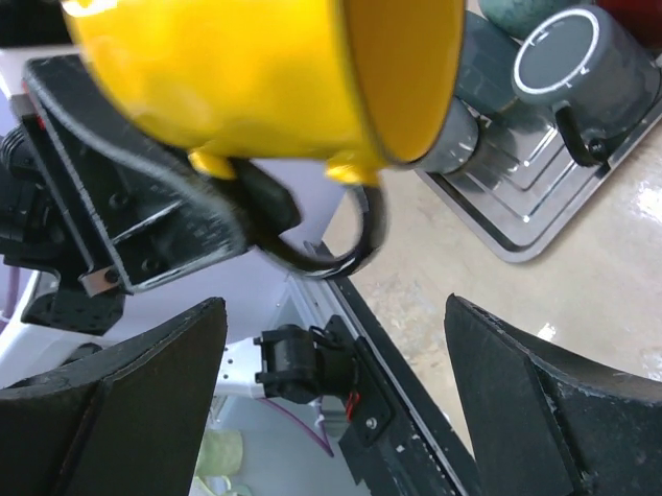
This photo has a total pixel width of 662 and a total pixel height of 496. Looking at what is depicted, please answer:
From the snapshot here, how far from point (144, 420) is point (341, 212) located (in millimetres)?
656

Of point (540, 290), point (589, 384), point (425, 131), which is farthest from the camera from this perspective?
point (540, 290)

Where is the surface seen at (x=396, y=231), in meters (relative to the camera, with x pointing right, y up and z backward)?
(0.094, 0.024, -0.592)

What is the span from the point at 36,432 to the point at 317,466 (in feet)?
2.057

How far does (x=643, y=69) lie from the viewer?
0.328 metres

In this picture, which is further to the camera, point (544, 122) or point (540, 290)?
point (544, 122)

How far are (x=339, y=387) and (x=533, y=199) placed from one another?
33.4 centimetres

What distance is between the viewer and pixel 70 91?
160mm

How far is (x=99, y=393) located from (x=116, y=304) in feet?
0.802

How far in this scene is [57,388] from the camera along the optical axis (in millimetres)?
66

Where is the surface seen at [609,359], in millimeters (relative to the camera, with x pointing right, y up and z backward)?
(228, -91, -327)

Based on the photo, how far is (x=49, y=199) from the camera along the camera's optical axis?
0.235 m

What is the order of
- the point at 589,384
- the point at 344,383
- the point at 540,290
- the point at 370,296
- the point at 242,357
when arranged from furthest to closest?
the point at 370,296, the point at 344,383, the point at 242,357, the point at 540,290, the point at 589,384

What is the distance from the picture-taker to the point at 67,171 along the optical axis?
0.600 feet

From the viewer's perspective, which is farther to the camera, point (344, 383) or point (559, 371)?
point (344, 383)

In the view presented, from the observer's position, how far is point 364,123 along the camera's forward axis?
87 millimetres

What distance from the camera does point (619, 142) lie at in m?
0.353

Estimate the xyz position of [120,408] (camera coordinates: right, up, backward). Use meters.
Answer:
(-0.040, -0.030, -0.077)

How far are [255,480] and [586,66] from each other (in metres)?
0.798

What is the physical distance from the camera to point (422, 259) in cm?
53.5

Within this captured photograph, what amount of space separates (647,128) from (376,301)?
370 millimetres

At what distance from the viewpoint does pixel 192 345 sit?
113mm

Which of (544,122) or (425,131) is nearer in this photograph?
(425,131)
